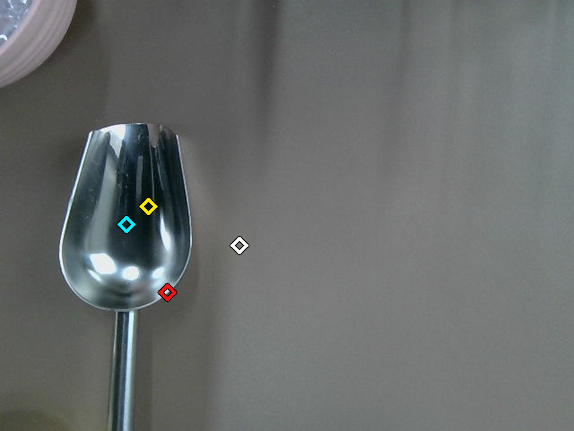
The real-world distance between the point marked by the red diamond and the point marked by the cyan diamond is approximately 61 millimetres.
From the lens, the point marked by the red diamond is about 321 millimetres away.
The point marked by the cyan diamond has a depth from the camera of 322 millimetres.
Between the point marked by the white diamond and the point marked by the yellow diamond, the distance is 80 millimetres.
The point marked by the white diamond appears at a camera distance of 352 millimetres.
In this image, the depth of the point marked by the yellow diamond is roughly 326 millimetres.
